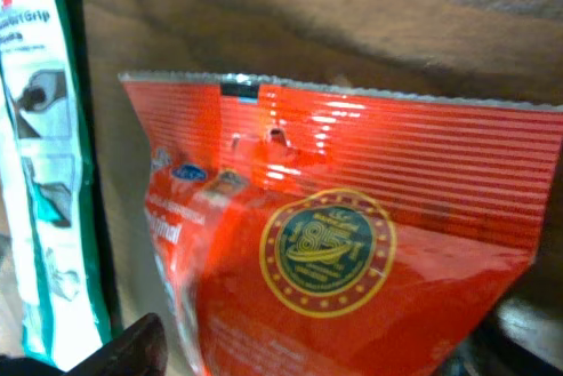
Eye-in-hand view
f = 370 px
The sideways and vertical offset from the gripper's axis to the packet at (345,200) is 1.4 cm right and 3.1 cm up.
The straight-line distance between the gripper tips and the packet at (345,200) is 3.9 cm.
